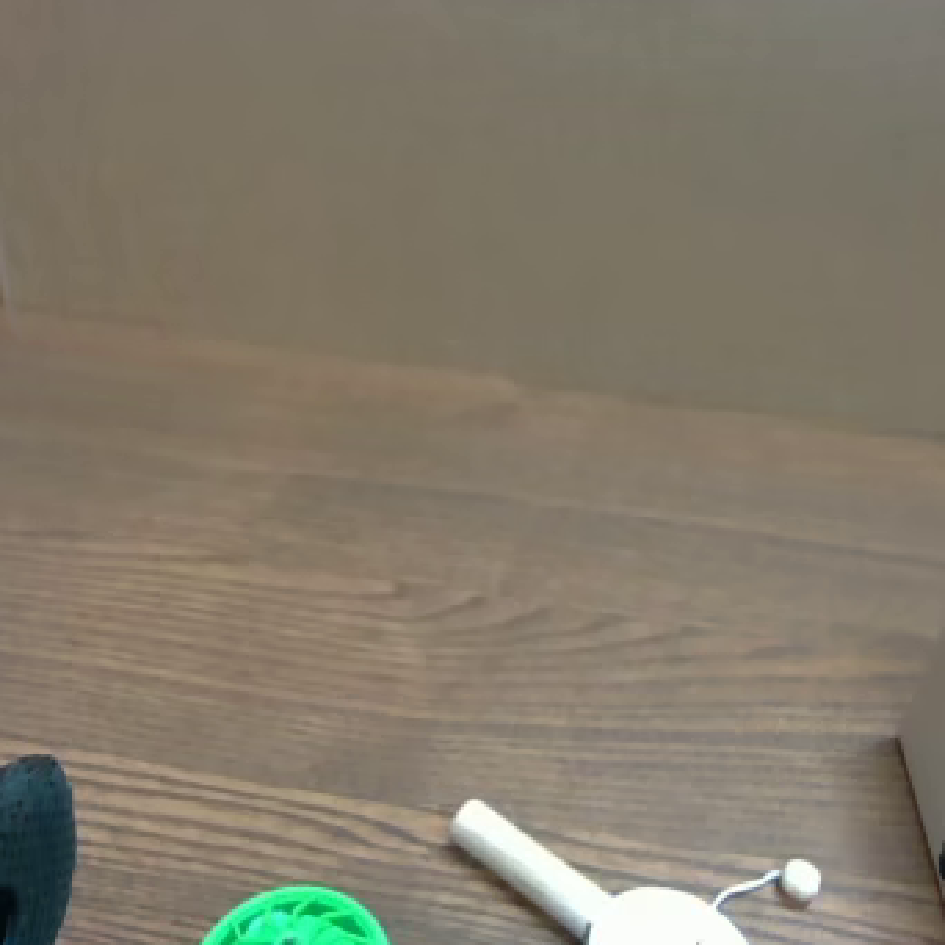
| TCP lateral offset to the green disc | 2 in to the left |
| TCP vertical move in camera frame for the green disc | Down |
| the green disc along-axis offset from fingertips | 3 in |
